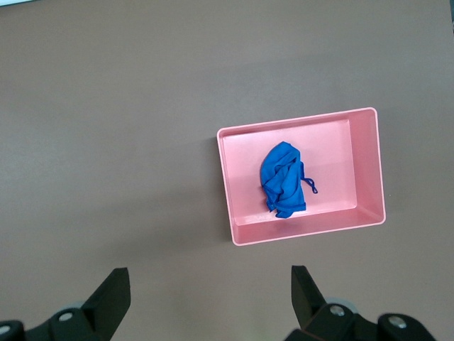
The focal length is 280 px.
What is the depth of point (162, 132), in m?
0.623
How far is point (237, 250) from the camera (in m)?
0.661
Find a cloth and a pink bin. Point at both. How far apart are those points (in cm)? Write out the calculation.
Cloth: at (282, 167), depth ≈ 60.9 cm
Pink bin: at (338, 143), depth ≈ 63.8 cm
Gap across the image ≈ 14.6 cm
Depth gap = 63.8 − 60.9 = 2.9 cm
Distance = √(gap across the image² + depth gap²) = √(14.6² + 2.9²) = 14.9 cm
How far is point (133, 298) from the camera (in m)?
0.671
